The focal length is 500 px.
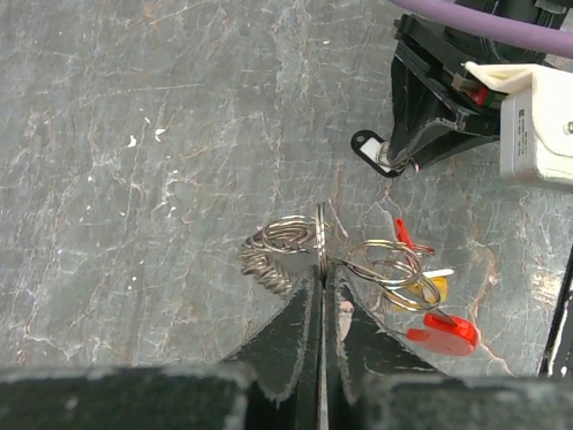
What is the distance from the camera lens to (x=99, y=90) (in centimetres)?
45.7

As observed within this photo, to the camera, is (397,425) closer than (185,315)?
Yes

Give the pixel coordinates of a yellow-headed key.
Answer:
(434, 286)

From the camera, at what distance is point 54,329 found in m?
0.392

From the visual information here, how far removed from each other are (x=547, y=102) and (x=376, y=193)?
18.6cm

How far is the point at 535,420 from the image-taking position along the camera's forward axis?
3.0 centimetres

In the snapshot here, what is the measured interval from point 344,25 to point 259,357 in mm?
385

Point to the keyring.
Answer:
(281, 243)

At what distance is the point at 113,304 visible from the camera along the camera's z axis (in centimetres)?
38.7

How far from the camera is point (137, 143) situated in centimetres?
42.9

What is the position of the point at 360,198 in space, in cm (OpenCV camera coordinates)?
(5.5, -1.2, 36.4)

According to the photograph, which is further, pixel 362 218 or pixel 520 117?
pixel 362 218

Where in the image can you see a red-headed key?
(443, 332)

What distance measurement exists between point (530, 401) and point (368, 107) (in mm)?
372

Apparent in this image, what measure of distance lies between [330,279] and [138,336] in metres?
0.280

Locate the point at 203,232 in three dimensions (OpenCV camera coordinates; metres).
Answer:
(-0.062, 0.013, 0.388)

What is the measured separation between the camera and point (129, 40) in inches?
18.42

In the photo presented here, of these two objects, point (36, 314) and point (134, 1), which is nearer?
point (36, 314)

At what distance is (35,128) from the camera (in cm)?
46.1

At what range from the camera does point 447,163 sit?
0.356 meters
